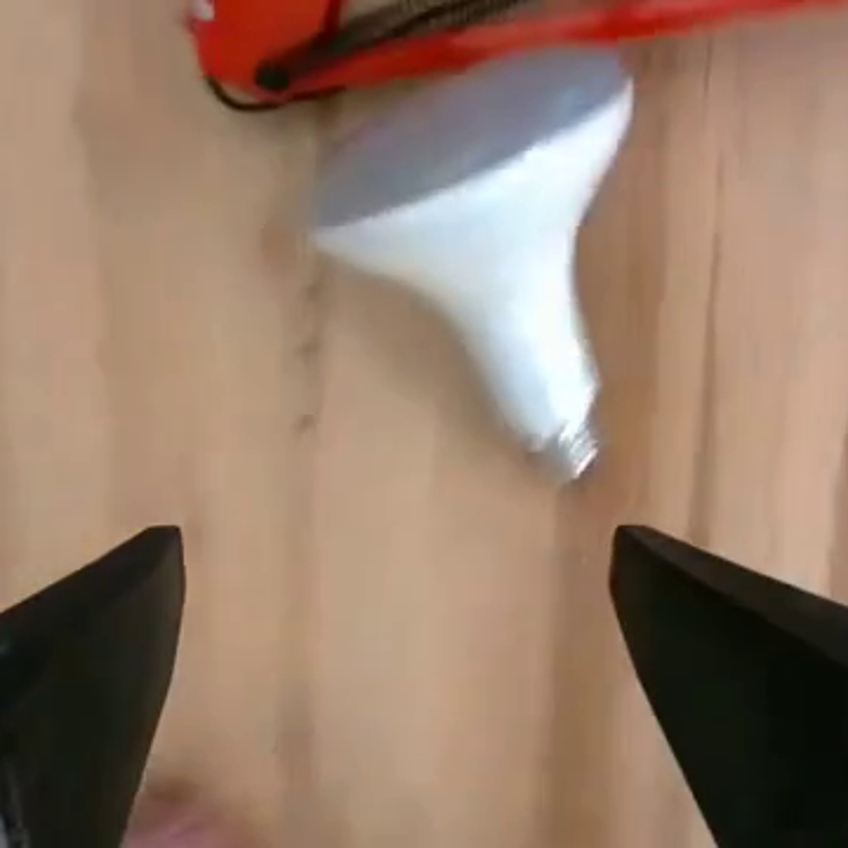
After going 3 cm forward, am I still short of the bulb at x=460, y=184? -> Yes.
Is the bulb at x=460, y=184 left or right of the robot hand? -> Right.
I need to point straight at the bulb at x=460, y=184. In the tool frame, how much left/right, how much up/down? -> Right 1.7 cm and up 4.7 cm.
